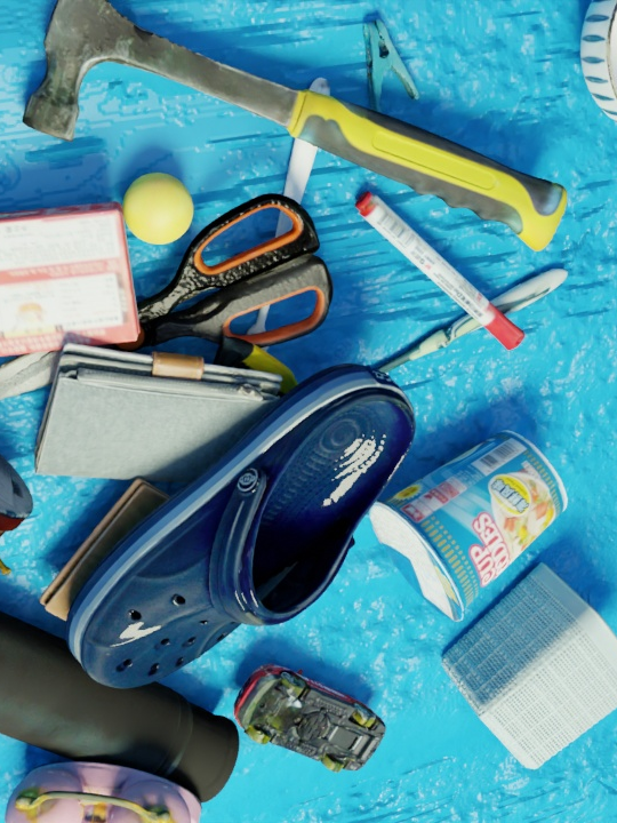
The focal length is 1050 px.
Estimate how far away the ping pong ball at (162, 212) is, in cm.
59.9
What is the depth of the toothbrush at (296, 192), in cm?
64.2
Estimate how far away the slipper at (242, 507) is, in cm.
61.7
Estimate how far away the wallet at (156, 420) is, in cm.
62.6
